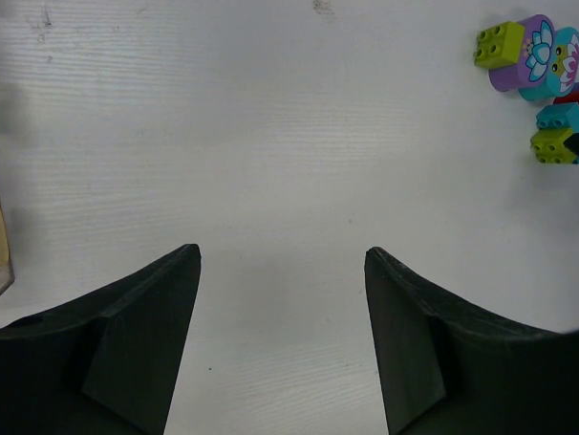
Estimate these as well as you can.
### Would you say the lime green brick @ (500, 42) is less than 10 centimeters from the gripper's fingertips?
No

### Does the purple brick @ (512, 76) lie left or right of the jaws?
The purple brick @ (512, 76)? right.

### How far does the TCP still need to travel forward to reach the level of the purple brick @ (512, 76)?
0.226 meters from the fingertips.

